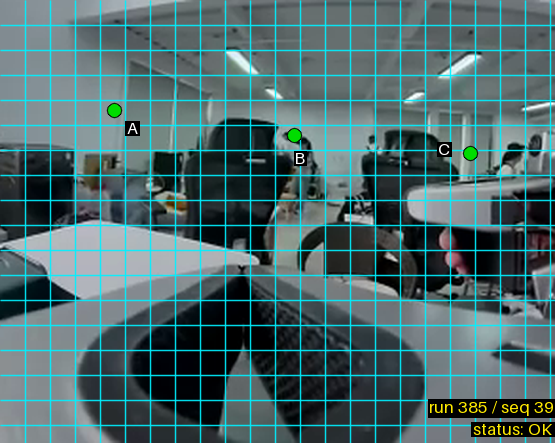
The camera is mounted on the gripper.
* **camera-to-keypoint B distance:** 5.44 m
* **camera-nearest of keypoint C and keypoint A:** Keypoint A
